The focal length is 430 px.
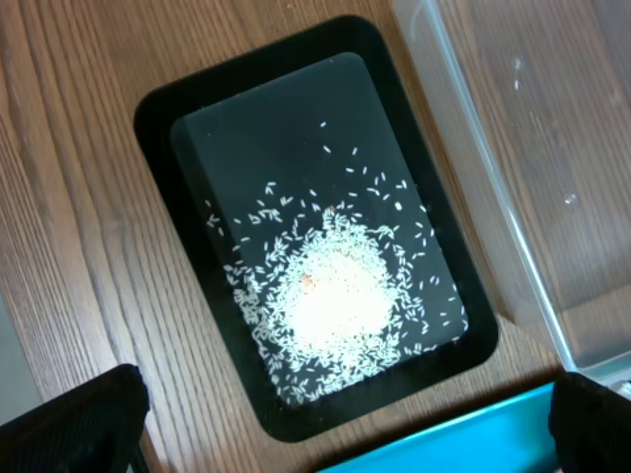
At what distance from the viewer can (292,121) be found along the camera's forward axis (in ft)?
1.115

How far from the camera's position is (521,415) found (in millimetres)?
338

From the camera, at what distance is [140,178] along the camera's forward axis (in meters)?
0.349

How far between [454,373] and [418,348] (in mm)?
33

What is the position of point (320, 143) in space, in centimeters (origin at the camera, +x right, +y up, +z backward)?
(0.4, 7.3, -33.9)

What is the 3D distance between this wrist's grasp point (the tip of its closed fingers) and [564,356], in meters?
0.209

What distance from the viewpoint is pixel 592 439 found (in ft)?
0.250

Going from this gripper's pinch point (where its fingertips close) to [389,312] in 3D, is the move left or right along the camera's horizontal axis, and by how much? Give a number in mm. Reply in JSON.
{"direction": "right", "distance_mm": 53}

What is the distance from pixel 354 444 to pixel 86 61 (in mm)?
374

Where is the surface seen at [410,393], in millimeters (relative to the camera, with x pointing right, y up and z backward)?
(76, -124, -332)

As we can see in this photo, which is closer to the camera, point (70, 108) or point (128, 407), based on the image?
point (128, 407)

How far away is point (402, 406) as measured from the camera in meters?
0.345

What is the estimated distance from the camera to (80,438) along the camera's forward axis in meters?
0.076

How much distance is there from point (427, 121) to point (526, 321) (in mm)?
179

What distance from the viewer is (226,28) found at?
34.4 centimetres

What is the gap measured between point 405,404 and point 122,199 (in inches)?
11.05

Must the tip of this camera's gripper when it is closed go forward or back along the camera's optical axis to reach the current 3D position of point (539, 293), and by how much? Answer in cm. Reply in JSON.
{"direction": "forward", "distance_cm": 14.6}

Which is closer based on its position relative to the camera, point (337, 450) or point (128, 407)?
point (128, 407)

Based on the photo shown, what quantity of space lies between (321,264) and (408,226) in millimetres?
76

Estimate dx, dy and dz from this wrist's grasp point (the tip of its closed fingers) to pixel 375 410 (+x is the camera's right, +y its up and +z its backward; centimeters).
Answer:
(4.0, -10.2, -23.5)

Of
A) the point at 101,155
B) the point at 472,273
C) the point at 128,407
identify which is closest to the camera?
the point at 128,407

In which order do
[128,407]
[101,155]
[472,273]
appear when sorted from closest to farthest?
1. [128,407]
2. [472,273]
3. [101,155]

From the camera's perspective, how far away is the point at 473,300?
1.094 ft

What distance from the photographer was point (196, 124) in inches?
13.49

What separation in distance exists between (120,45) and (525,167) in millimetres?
338

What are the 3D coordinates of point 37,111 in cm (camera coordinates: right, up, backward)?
(-21.7, 9.8, -35.0)
